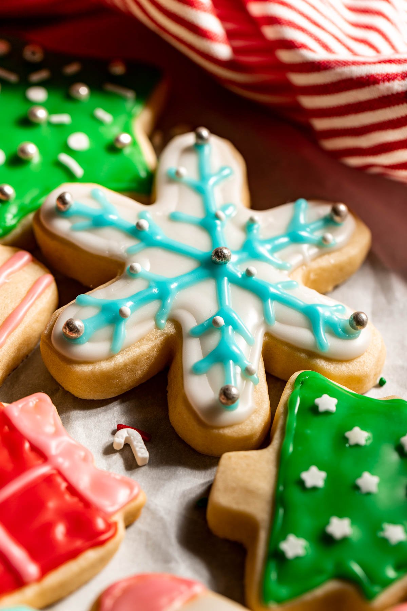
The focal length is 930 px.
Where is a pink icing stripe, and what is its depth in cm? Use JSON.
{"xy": [70, 454], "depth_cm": 21.0}
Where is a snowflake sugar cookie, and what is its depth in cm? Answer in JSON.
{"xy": [203, 294], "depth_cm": 23.1}
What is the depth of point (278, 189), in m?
0.278
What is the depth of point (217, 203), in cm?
25.0
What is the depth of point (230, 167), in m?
0.260
